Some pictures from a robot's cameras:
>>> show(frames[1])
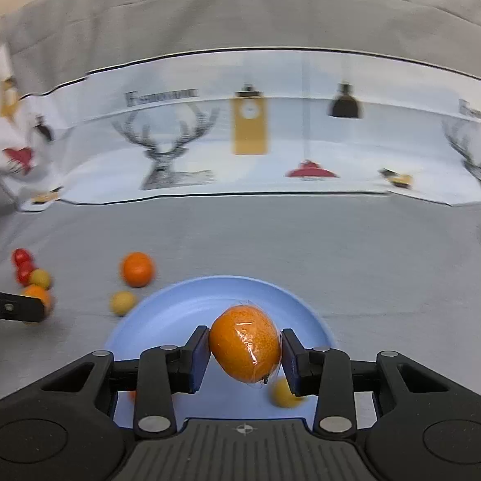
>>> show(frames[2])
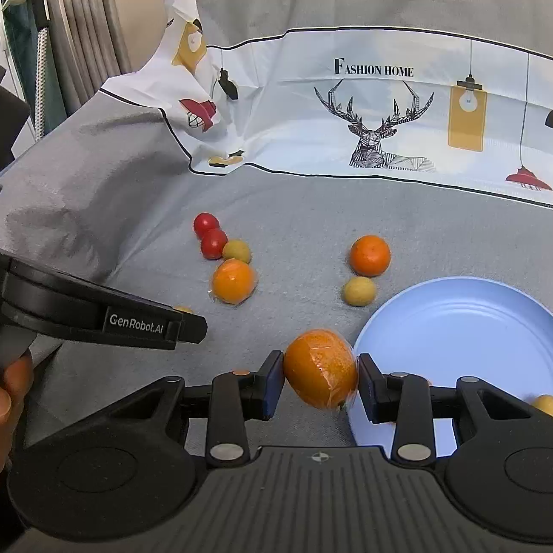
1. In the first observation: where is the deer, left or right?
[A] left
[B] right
A
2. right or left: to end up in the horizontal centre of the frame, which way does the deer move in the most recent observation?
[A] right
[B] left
B
